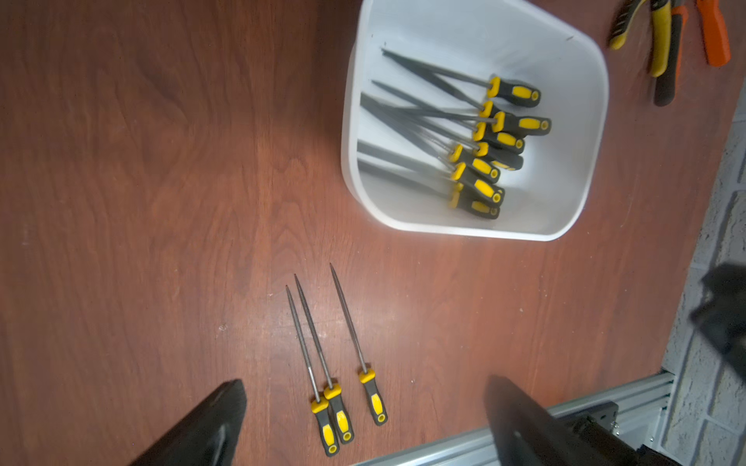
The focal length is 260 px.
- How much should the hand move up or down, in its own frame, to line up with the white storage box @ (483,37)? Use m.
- 0.132 m up.
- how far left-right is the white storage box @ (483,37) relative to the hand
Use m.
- 0.100 m right.
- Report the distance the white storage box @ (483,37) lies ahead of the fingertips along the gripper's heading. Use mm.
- Around 214 mm.
